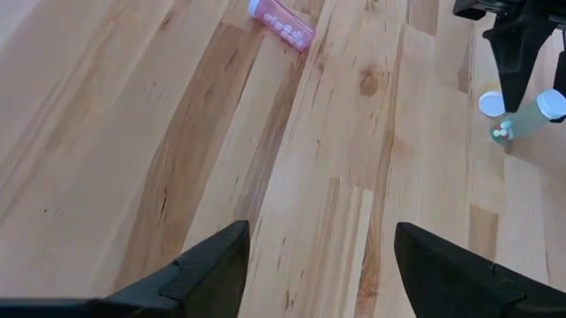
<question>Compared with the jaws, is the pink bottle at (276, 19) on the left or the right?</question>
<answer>Left.</answer>
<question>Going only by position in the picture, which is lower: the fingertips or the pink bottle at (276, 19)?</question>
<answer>The fingertips.</answer>
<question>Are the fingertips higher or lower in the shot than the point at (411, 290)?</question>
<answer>Higher.</answer>
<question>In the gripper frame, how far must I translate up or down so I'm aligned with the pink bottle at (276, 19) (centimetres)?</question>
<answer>Up 9.6 centimetres.</answer>
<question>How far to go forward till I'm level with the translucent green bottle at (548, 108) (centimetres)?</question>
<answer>Approx. 18.9 centimetres.</answer>
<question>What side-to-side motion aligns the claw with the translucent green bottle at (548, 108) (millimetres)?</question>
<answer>Right 208 millimetres.</answer>
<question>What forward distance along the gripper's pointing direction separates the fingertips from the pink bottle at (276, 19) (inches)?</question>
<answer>Approx. 9.4 inches.</answer>
